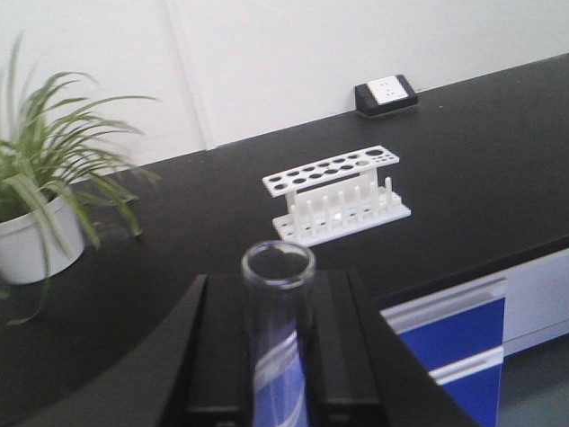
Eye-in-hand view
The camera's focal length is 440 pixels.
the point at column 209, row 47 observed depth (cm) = 108.3
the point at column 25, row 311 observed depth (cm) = 69.3
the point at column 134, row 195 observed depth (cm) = 100.1
